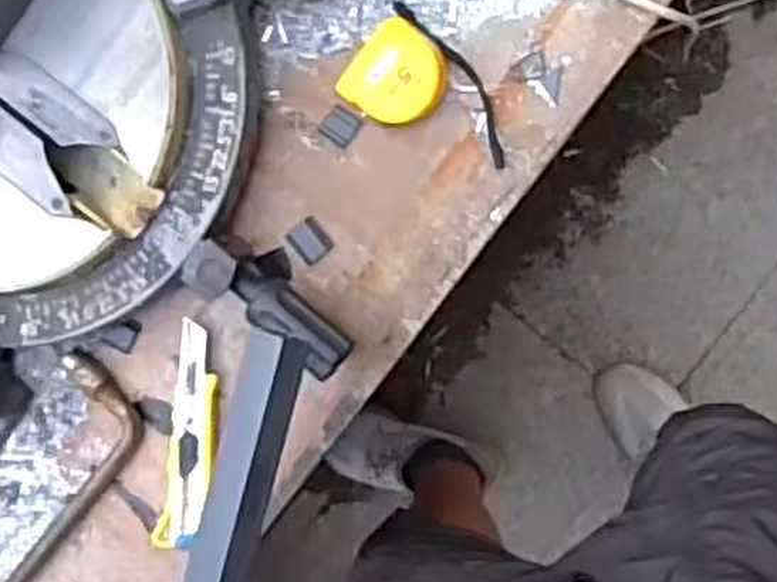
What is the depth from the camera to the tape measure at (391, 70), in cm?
72.1
